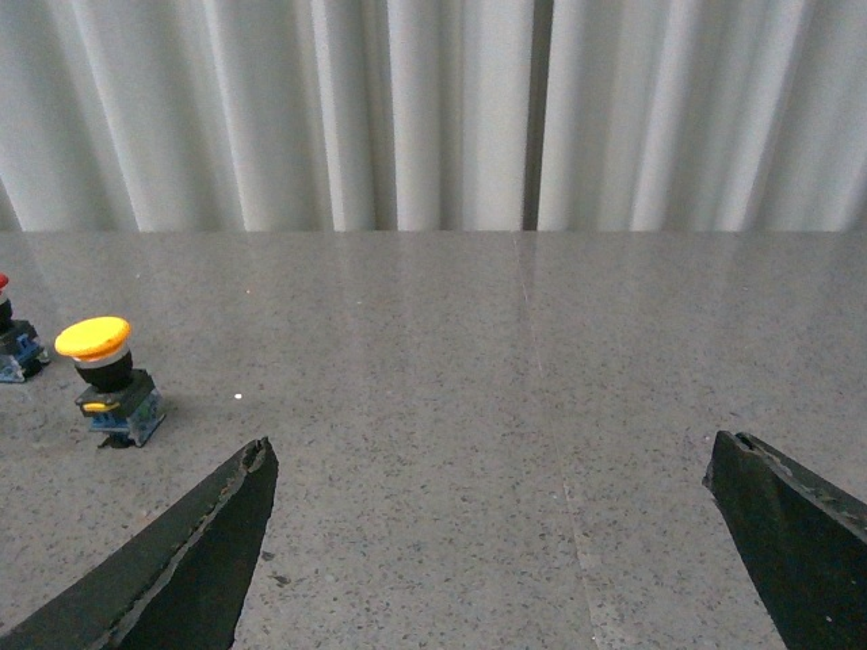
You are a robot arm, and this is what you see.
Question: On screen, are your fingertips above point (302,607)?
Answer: yes

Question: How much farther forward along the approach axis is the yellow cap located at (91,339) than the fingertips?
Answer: 18.0 cm

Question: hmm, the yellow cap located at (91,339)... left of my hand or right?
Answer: left

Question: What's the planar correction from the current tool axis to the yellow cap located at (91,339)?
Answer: left by 20.0 cm; down by 8.4 cm

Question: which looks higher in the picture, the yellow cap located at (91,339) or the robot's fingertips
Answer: the yellow cap located at (91,339)

